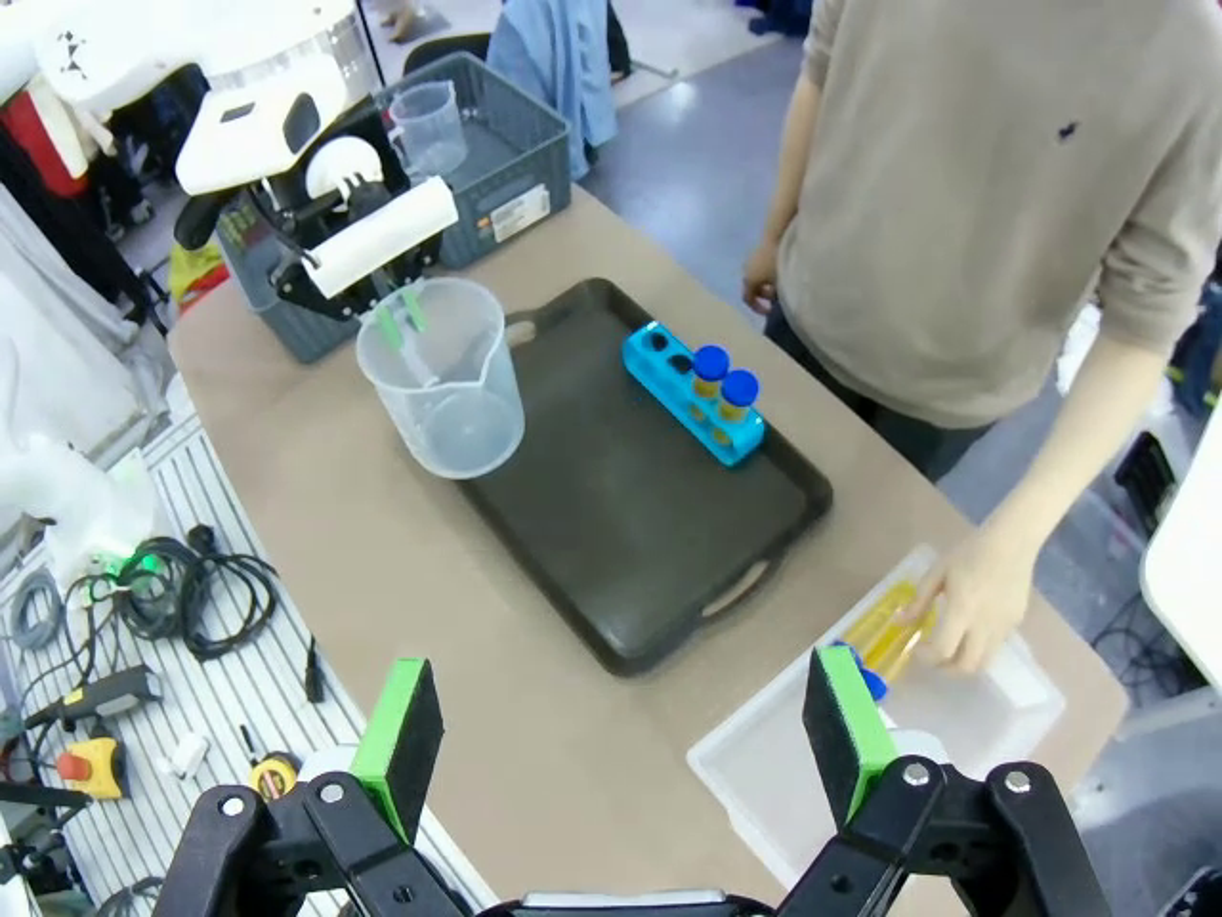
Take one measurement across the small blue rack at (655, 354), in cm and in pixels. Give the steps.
Actual span ≈ 17.5 cm
Opposite edges: (632, 333), (753, 450)
Span in the image = √((753 - 632)² + (450 - 333)²) = 168 px
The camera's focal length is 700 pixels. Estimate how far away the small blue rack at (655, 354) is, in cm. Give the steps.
Distance = focal length × actual span / span in the image = 700 × 17.5 / 168 = 72.9 cm
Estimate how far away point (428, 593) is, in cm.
67.8
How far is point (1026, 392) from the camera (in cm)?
69.9
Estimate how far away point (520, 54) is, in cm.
168.0
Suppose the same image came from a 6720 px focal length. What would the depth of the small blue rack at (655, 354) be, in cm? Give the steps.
Distance = focal length × actual span / span in the image = 6720 × 17.5 / 168 = 700.0 cm
